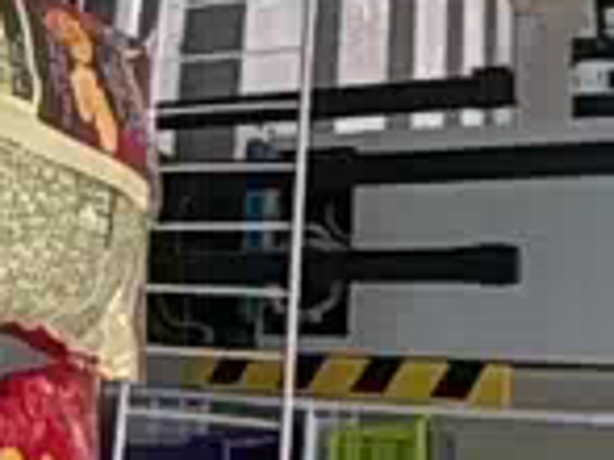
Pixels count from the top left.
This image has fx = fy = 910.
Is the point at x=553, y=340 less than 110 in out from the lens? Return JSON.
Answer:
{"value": true}
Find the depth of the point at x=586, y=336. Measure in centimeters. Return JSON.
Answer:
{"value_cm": 197.2}
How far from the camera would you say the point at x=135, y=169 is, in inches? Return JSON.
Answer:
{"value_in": 13.2}
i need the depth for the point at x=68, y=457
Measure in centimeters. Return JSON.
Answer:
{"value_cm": 32.0}
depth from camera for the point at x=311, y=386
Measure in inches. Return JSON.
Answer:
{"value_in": 82.4}
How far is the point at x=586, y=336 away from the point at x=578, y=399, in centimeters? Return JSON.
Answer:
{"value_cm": 13.5}
